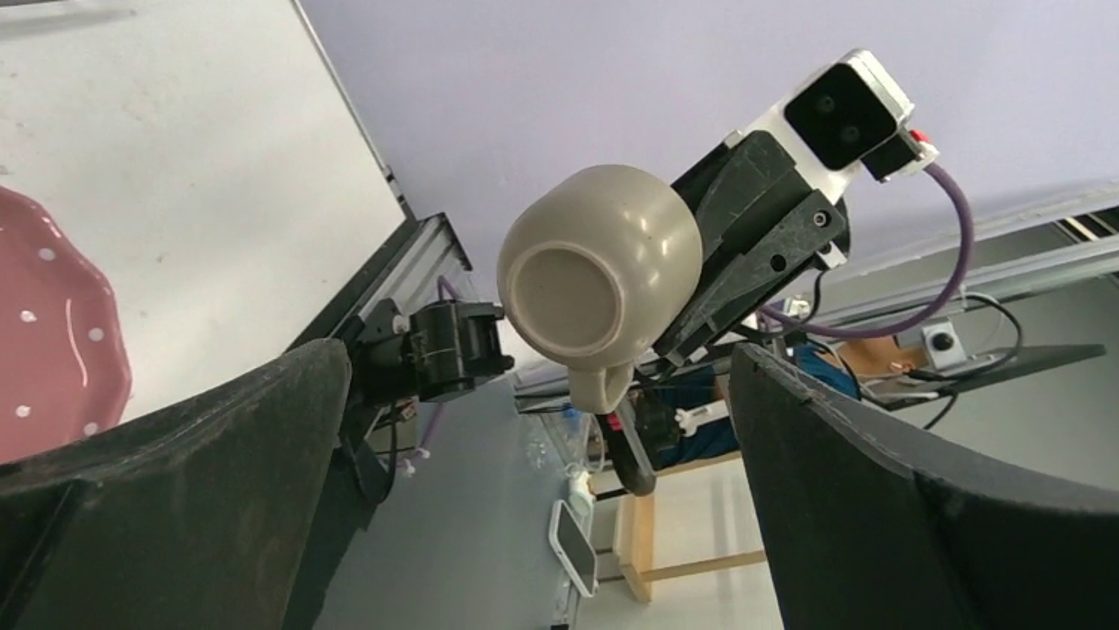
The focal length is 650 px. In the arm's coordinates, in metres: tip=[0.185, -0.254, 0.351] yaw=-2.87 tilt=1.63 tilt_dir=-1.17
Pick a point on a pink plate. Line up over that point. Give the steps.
Pink plate: pixel (27, 356)
Spot straight below the gripper: left of the image
Error right in the image ≈ 0.011 m
Error up in the image ≈ 0.104 m
Image right, in the arm's axes = (cos(yaw), sin(yaw)) = (cos(-2.87), sin(-2.87)) = (-0.963, -0.268)
Image up, in the arm's axes = (-sin(yaw), cos(yaw)) = (0.268, -0.963)
Move = error right × image right + error up × image up = 0.011 × (-0.963, -0.268) + 0.104 × (0.268, -0.963) = (0.017, -0.103) m
New position = tip + move = (0.185, -0.254) + (0.017, -0.103) = (0.202, -0.357) m
Distance to move = √(0.017² + (-0.103)²) = 0.104 m
Lined up to begin with (within 0.02 m)? 0.104 ≥ 0.02, so no
